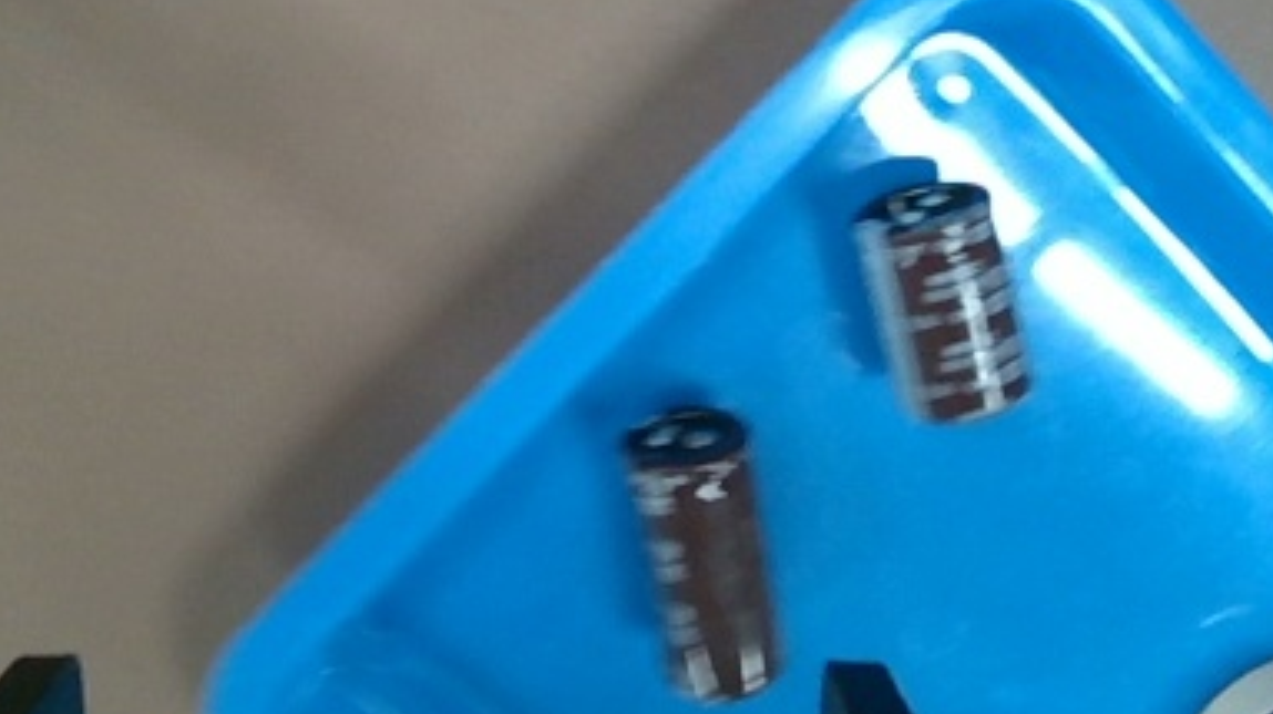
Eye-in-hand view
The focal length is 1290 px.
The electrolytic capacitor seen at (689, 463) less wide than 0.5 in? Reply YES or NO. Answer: NO.
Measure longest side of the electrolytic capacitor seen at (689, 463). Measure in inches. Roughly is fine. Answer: Roughly 3 in.
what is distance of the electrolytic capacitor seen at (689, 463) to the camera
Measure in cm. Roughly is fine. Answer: Roughly 27 cm.
